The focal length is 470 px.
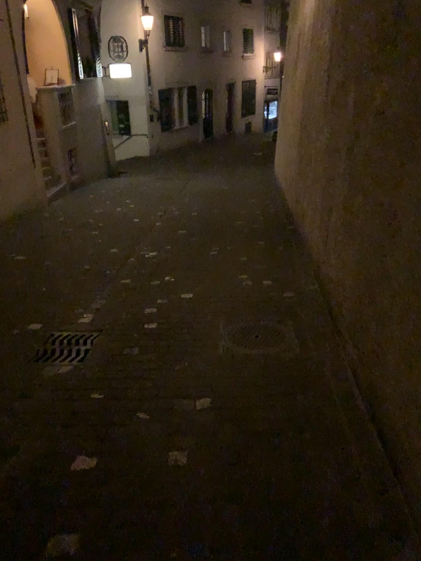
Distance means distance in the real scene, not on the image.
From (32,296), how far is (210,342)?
6.09 ft

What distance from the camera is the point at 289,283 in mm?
4209

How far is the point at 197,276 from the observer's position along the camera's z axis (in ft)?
14.8

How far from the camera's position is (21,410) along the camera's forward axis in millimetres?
2454

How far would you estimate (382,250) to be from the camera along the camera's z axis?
2109 millimetres

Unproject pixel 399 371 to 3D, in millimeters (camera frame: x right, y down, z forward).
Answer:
(765, 366, 1896)

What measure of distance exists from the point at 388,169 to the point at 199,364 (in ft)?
5.13

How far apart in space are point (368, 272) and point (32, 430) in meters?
1.83

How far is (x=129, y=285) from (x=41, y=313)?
0.88 metres

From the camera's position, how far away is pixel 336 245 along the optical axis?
129 inches

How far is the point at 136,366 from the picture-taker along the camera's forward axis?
2.91m

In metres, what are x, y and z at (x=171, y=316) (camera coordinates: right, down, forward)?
(-0.31, 0.28, 3.66)

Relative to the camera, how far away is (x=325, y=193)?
3889 mm

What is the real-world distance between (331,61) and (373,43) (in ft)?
4.65

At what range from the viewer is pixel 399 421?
187 cm

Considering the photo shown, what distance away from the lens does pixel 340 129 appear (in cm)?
322

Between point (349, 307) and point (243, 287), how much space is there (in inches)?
60.1

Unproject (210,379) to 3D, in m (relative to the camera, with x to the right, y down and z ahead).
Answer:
(0.00, 0.57, 2.71)
